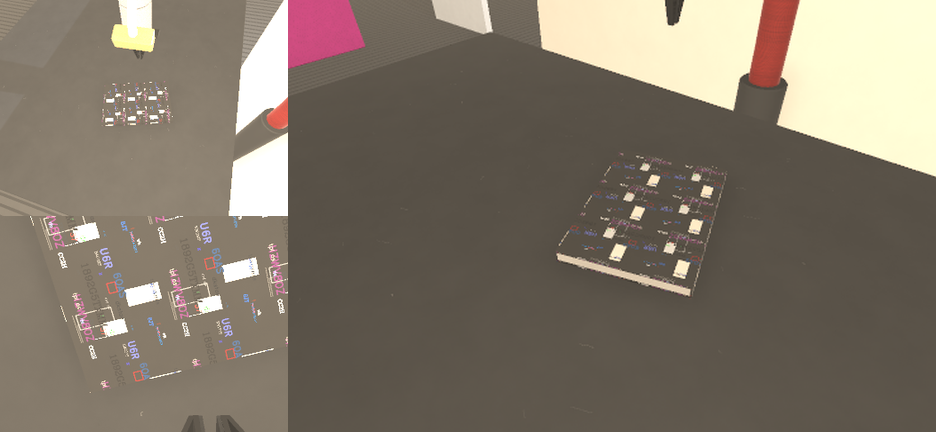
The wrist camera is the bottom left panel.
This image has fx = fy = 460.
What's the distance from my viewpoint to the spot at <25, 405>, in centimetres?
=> Approximately 39.1 cm.
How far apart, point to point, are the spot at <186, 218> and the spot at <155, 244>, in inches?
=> Approximately 1.1 in.
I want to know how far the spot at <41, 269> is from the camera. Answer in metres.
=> Approximately 0.352 m.
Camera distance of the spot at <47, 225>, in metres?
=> Approximately 0.326 m.
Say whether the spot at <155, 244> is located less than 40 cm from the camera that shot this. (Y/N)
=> Y.
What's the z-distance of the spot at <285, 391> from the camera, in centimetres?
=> Approximately 38.0 cm.
